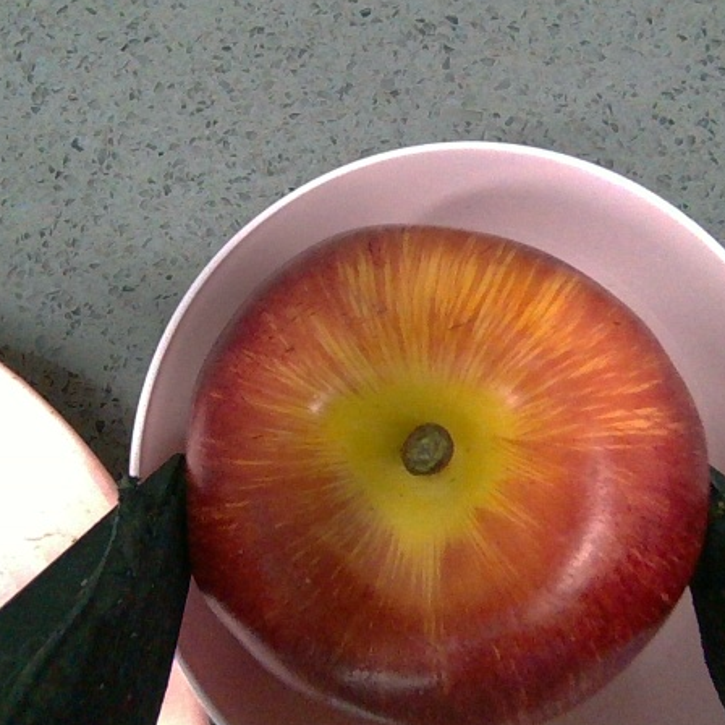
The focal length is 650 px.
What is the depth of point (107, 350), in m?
0.158
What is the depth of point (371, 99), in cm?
17.6
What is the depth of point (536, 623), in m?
0.076
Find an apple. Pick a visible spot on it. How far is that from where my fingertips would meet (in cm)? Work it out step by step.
Where the fingertips would meet: pixel (436, 481), depth ≈ 10.2 cm
Apple: pixel (445, 450), depth ≈ 8.0 cm
Forward = object depth − fingertip depth = 8.0 − 10.2 = -2.2 cm
Right of the fingertips ≈ -0.1 cm
Down from the fingertips ≈ -0.8 cm
Distance = √(forward² + right² + down²) = √((-2.2)² + (-0.1)² + (-0.8)²) = 2.3 cm
